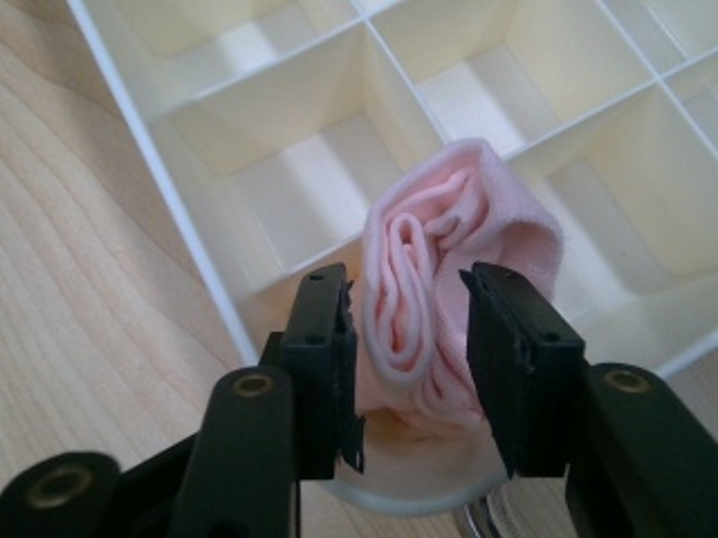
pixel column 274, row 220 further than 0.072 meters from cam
Yes

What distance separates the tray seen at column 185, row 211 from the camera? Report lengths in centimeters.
9.8

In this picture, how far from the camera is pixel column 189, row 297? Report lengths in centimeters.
17.3

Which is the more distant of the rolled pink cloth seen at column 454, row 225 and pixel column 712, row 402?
pixel column 712, row 402

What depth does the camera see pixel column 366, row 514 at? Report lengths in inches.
6.2

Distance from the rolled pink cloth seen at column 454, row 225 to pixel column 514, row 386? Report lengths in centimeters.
5.0

